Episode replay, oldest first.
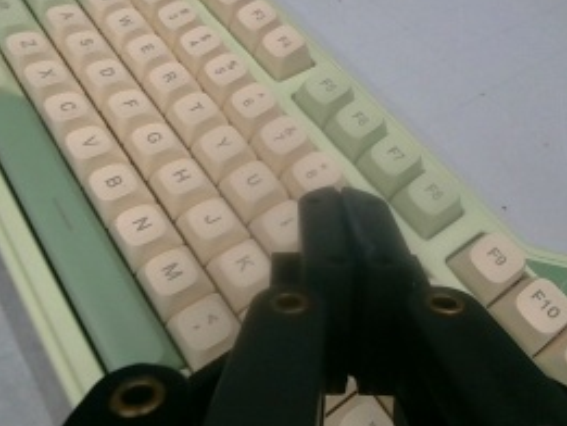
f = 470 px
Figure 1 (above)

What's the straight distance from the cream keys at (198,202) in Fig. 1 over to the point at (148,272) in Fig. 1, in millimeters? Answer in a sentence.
The straight-line distance between the cream keys at (198,202) in Fig. 1 and the point at (148,272) in Fig. 1 is 29 mm.
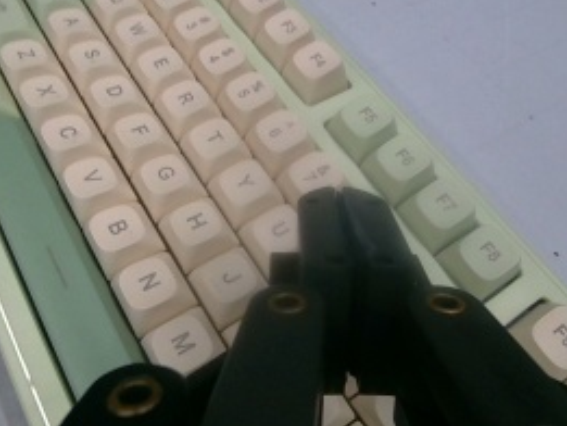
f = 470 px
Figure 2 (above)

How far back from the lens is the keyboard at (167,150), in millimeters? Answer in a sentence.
The photo places the keyboard at (167,150) at a depth of 147 mm.
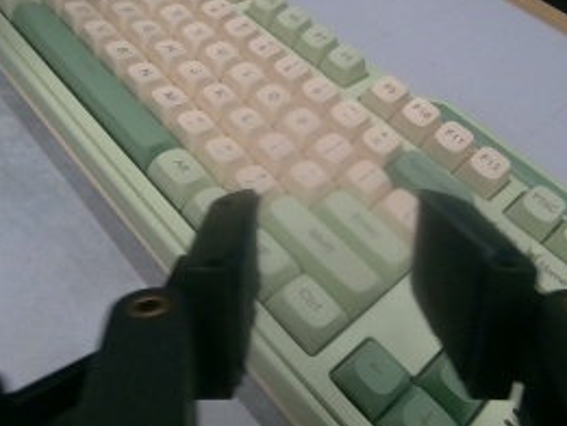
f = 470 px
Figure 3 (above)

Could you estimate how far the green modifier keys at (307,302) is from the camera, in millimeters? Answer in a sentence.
The green modifier keys at (307,302) appear at a camera distance of 150 mm.
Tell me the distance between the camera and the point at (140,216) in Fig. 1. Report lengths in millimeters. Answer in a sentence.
The camera is separated from the point at (140,216) in Fig. 1 by 147 mm.
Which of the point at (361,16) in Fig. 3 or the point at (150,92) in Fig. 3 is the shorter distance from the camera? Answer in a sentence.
From the camera's viewpoint, the closer of the point at (361,16) in Fig. 3 and the point at (150,92) in Fig. 3 is the point at (150,92) in Fig. 3.
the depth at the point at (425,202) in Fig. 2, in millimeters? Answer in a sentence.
From the lens, the point at (425,202) in Fig. 2 is about 138 mm away.
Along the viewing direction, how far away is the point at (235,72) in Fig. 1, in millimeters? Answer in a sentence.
The photo places the point at (235,72) in Fig. 1 at a depth of 179 mm.
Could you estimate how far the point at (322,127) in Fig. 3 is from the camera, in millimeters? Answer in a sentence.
Seen from the camera, the point at (322,127) in Fig. 3 lies at a depth of 202 mm.
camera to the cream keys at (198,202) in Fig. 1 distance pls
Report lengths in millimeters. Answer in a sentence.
The range from the camera to the cream keys at (198,202) in Fig. 1 is 154 mm.
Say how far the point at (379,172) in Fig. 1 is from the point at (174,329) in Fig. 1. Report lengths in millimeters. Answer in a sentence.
The point at (379,172) in Fig. 1 and the point at (174,329) in Fig. 1 are 83 mm apart.
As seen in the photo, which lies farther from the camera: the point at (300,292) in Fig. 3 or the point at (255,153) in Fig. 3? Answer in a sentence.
Between the point at (255,153) in Fig. 3 and the point at (300,292) in Fig. 3, the one that lies farther from the camera is the point at (255,153) in Fig. 3.
